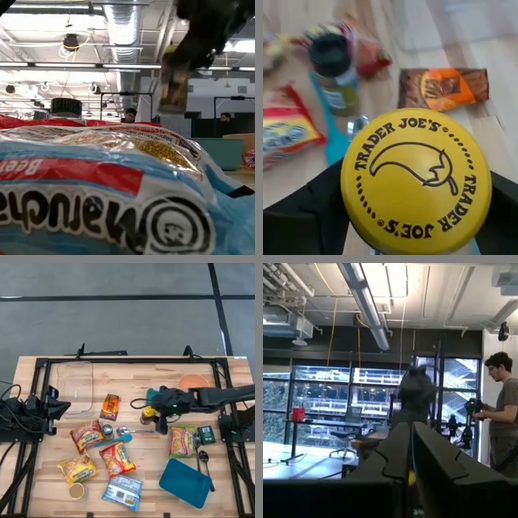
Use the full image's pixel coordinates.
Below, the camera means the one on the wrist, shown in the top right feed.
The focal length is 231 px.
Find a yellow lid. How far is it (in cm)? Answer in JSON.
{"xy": [371, 212], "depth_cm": 7.0}
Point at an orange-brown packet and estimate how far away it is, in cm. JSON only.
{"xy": [444, 86], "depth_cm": 32.8}
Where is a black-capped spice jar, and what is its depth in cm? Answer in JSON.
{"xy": [333, 67], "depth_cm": 23.6}
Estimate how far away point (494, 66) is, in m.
0.36
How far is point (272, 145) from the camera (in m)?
0.26
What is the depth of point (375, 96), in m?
0.34
